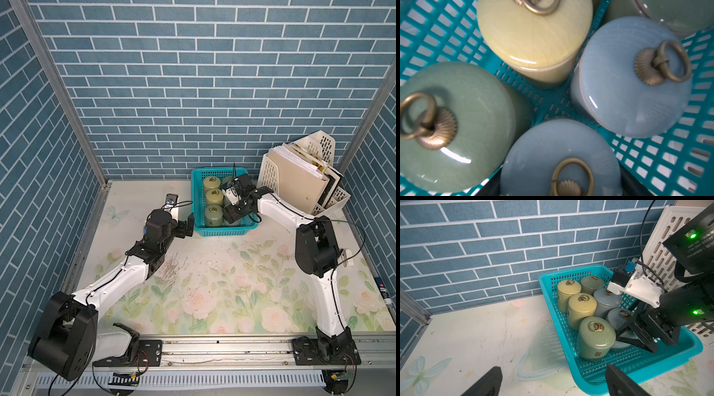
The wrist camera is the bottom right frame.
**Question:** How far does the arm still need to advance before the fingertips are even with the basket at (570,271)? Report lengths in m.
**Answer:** 0.356

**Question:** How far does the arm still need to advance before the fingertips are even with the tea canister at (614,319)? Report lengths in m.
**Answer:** 0.162

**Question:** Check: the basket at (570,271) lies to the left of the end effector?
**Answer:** no

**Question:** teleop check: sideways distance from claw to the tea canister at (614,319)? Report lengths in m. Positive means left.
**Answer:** -0.150

